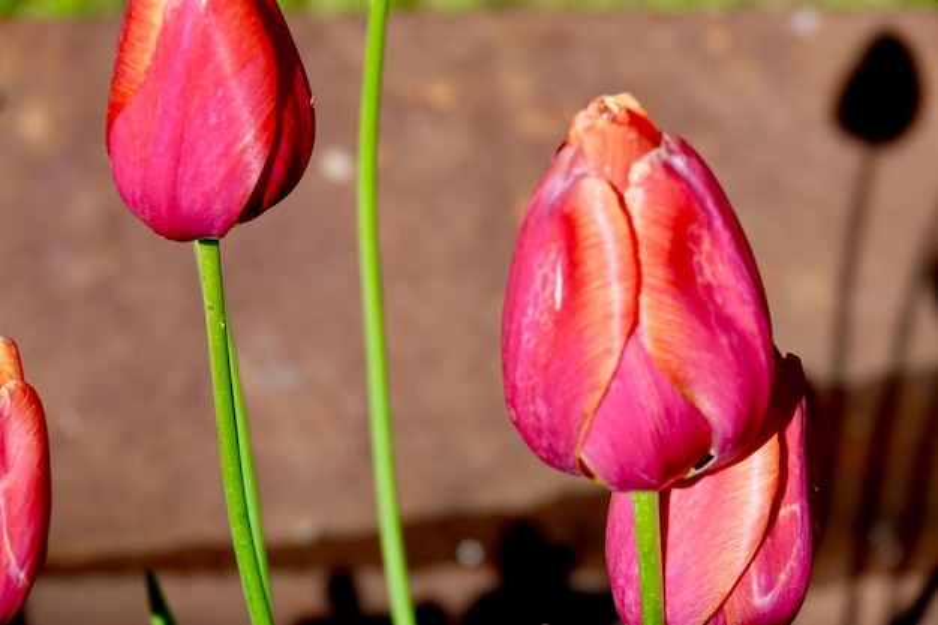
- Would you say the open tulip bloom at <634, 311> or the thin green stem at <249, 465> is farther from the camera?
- the thin green stem
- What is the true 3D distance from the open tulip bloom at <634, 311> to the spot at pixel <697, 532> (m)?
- approx. 0.049 m
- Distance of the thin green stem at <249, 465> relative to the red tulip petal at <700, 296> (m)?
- approx. 0.130 m
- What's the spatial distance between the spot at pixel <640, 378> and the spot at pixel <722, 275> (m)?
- approx. 0.021 m
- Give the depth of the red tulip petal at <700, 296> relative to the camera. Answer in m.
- approx. 0.348 m
